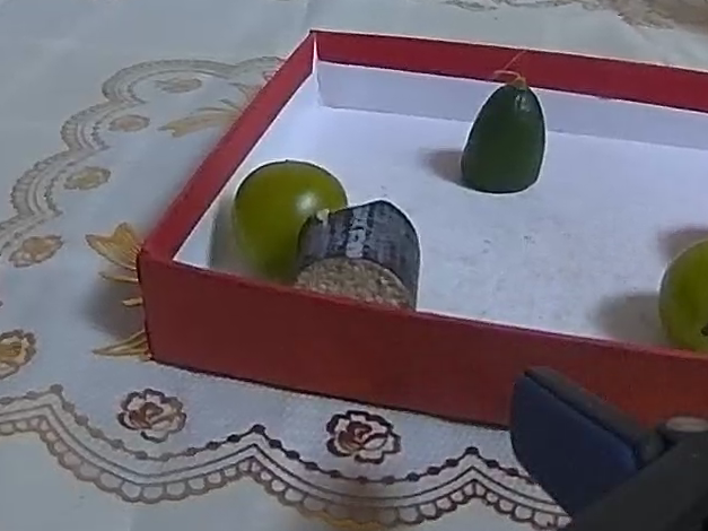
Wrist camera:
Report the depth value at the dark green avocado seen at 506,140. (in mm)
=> Roughly 289 mm from the viewpoint.
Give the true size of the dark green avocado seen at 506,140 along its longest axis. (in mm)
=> close to 41 mm
